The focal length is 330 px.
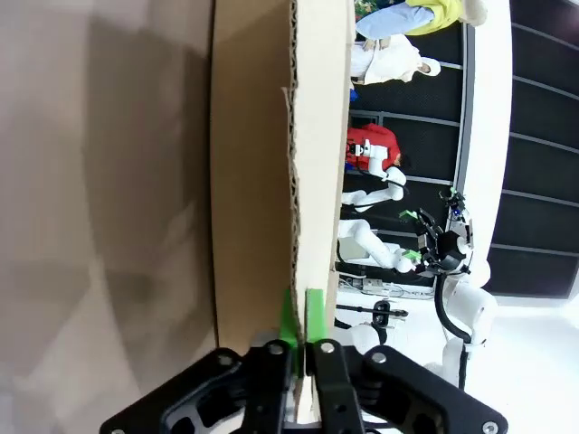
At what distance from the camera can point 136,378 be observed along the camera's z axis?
0.168 m

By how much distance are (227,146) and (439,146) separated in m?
4.639

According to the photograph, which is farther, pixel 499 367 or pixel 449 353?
pixel 499 367

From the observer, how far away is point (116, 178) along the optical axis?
14.3 cm

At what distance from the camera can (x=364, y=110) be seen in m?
4.331

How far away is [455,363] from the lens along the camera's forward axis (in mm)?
791

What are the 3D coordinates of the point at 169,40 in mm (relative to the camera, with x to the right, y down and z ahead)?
(-71, -107, 164)

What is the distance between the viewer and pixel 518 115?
3.621 m

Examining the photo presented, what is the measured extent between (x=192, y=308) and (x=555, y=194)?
215.65 inches

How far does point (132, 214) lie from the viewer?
160mm

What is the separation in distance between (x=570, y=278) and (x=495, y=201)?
227.9 cm

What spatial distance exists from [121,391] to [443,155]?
4.788 m

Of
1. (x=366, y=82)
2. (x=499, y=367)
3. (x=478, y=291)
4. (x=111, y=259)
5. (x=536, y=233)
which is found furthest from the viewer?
(x=536, y=233)

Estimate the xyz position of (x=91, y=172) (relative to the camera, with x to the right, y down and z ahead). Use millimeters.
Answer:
(-87, -22, 125)

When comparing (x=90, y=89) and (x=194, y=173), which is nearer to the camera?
(x=90, y=89)

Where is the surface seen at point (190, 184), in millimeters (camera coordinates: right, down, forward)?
(-69, -26, 221)

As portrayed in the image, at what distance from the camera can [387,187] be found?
2.955 meters

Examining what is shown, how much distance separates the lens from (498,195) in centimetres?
402.6

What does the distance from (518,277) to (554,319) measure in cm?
100.2

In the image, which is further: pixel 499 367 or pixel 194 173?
pixel 499 367

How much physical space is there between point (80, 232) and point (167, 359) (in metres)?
0.125

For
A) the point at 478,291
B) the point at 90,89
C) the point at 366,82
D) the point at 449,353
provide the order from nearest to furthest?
1. the point at 90,89
2. the point at 478,291
3. the point at 449,353
4. the point at 366,82

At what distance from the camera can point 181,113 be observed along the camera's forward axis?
194 mm
